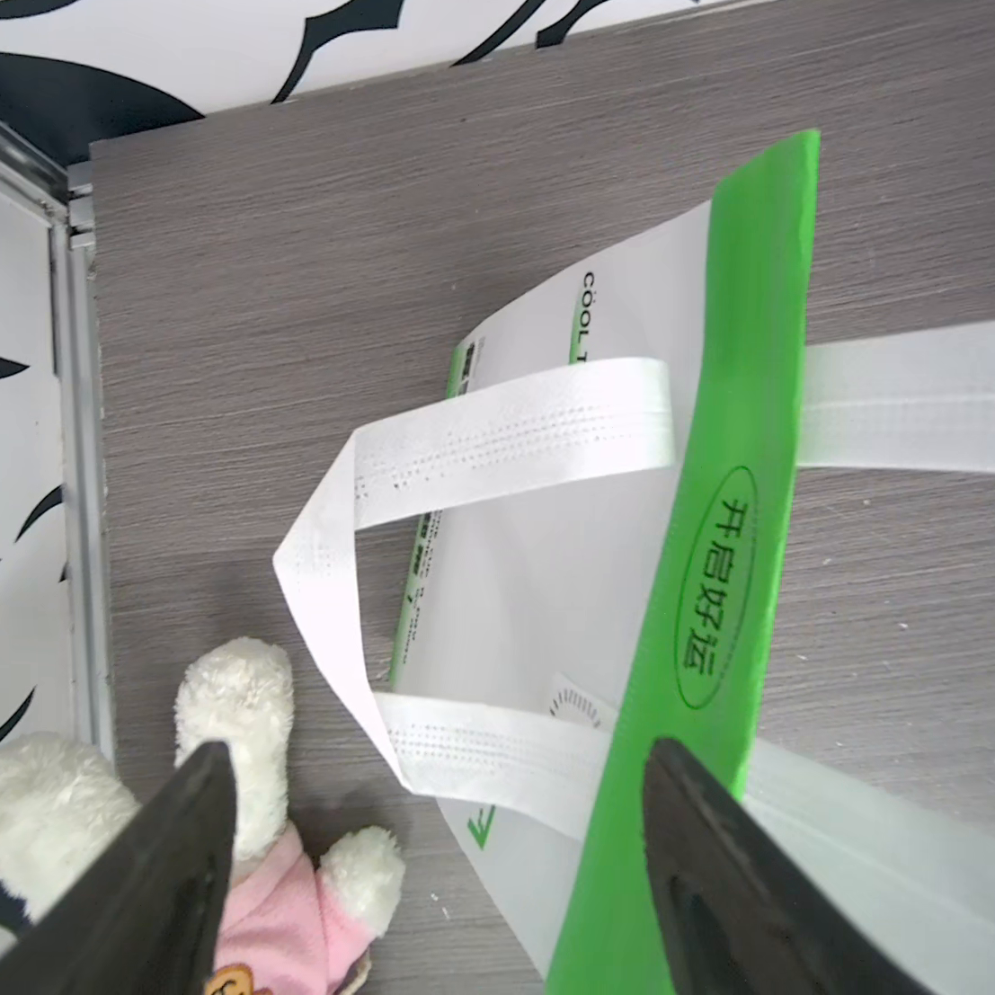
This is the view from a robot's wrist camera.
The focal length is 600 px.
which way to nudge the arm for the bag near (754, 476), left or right Right, I think.
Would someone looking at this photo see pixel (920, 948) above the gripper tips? No.
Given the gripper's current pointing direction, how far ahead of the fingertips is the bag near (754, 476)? It's 5.2 centimeters.
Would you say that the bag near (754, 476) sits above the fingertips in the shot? Yes.
